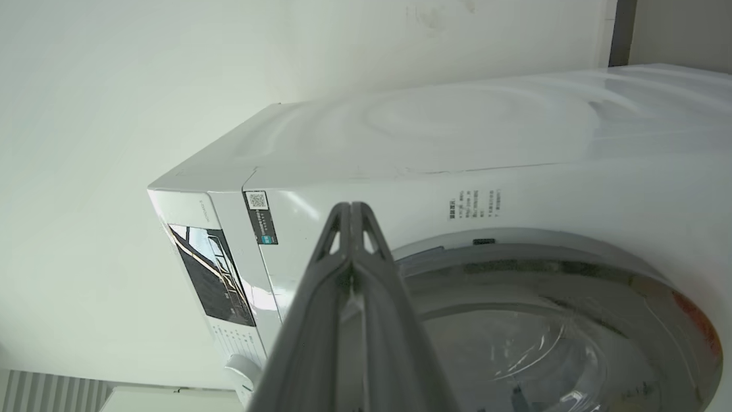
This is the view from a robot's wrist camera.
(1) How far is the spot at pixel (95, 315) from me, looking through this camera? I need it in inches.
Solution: Close to 54.1 in.
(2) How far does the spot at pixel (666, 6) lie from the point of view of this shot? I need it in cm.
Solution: 65.1 cm or so.
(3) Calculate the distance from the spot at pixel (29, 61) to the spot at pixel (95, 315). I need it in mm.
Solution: Roughly 1101 mm in a straight line.
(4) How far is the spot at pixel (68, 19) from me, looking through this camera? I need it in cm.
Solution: Maybe 81.3 cm.
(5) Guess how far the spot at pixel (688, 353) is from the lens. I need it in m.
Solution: Somewhere near 0.350 m.
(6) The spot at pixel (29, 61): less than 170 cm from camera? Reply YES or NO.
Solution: YES
